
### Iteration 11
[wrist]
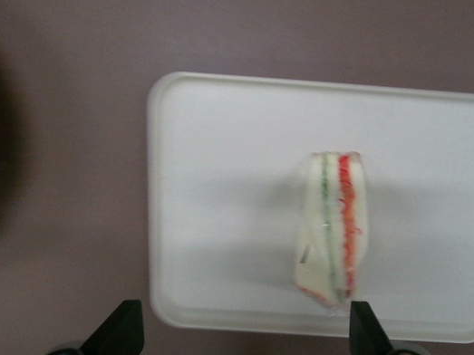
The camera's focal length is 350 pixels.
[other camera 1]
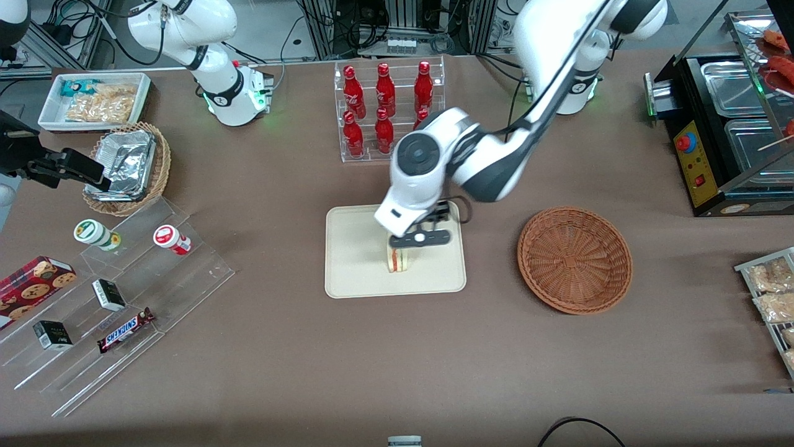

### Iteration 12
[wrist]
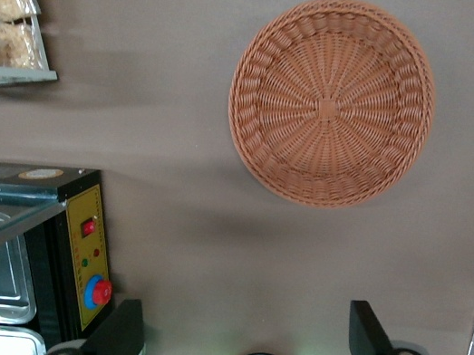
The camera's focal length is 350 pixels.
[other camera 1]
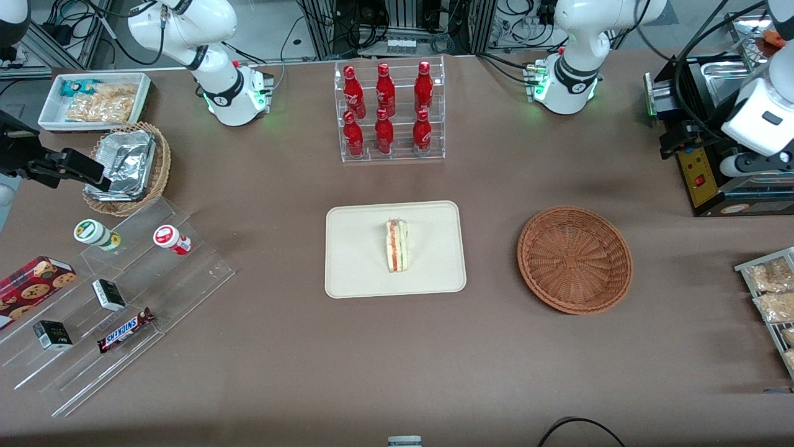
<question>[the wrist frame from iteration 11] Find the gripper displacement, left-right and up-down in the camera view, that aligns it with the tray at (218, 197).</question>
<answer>4.4 cm to the left / 1.5 cm up</answer>
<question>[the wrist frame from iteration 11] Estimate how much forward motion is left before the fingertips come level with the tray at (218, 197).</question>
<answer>20.1 cm</answer>
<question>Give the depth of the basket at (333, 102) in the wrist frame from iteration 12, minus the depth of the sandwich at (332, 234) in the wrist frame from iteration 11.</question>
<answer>21.6 cm</answer>
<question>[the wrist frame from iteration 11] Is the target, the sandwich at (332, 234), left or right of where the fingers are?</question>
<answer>Right</answer>
